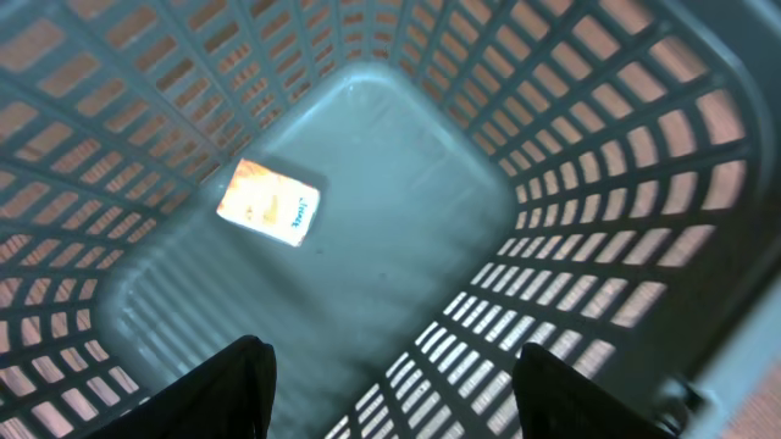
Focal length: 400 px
The approach-axis offset between the TCP and the basket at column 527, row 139 is 25 centimeters.
The side offset from the fingertips to the basket works out to 11 centimeters to the right.
